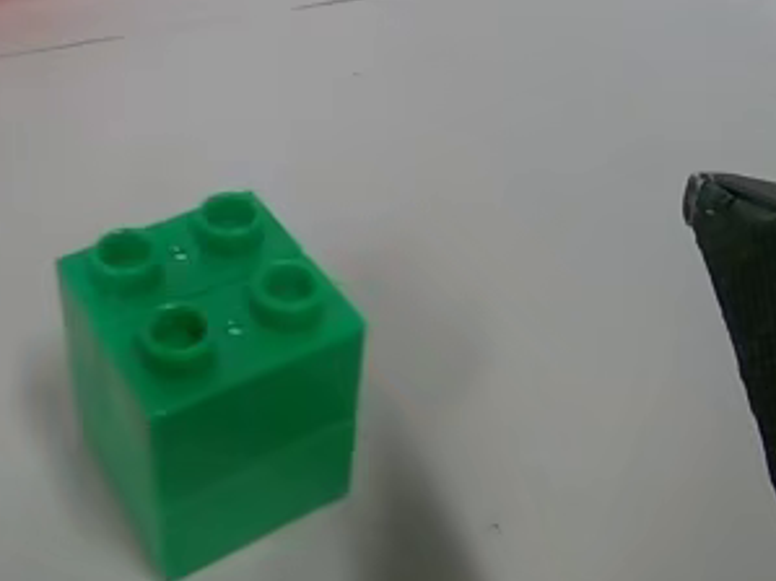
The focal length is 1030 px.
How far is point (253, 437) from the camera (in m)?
0.13
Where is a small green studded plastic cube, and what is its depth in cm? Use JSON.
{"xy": [206, 377], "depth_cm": 12.4}
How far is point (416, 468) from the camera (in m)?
0.15
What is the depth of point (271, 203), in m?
0.20
